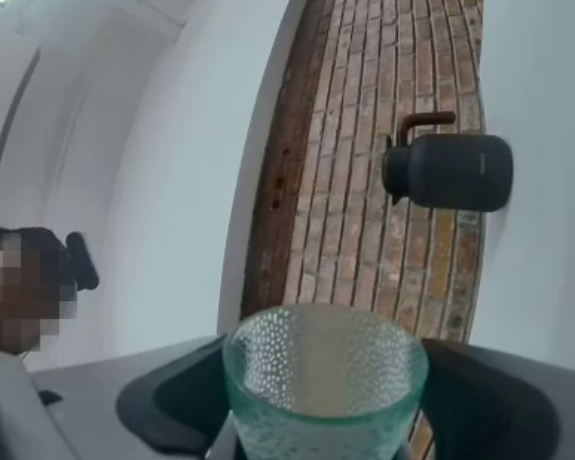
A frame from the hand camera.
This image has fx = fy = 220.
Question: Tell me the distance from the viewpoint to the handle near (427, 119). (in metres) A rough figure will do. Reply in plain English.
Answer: It's 0.33 metres away.

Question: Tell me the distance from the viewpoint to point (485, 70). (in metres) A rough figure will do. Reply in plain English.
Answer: It's 0.33 metres away.

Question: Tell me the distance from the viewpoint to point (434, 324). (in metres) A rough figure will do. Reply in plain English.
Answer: It's 0.43 metres away.

